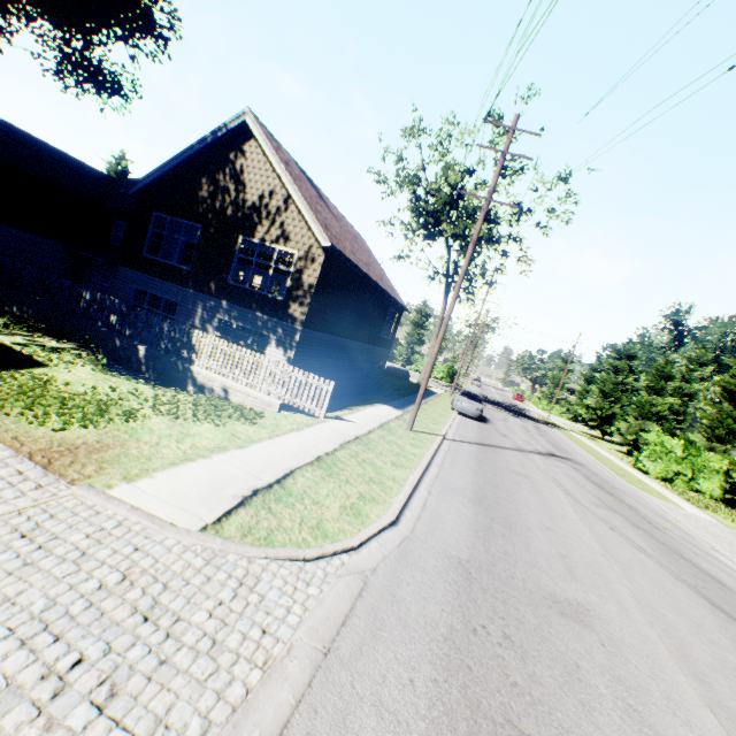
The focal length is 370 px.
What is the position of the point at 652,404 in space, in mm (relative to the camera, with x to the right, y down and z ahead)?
(25644, 3264, 33156)

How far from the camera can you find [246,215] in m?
15.6

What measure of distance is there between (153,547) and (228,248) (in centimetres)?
1426

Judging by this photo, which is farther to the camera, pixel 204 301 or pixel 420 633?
pixel 204 301

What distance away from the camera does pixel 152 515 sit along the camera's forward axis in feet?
14.9

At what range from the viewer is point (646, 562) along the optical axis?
8656 millimetres

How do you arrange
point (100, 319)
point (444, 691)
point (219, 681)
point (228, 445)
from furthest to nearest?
point (100, 319)
point (228, 445)
point (444, 691)
point (219, 681)

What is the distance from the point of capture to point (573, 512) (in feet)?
35.3

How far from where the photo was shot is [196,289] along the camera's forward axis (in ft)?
53.6

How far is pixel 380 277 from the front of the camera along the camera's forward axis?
23578 mm

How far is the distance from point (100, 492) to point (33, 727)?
277cm

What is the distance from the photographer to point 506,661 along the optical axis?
4168mm

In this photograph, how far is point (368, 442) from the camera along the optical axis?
10.7 m

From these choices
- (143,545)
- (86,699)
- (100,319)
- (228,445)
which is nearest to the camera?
(86,699)

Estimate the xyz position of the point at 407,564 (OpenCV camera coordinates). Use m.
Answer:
(0.58, 2.89, 5.43)

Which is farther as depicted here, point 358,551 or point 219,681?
point 358,551

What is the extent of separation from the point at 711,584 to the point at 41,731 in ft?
40.0

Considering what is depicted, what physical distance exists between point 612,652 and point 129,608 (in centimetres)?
593

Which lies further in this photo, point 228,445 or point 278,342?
point 278,342

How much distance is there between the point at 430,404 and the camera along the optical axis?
23.8 metres

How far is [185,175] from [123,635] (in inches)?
726

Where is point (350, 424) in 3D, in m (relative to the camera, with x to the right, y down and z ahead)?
(-0.58, 1.85, 11.98)

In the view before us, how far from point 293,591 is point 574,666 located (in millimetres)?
3525
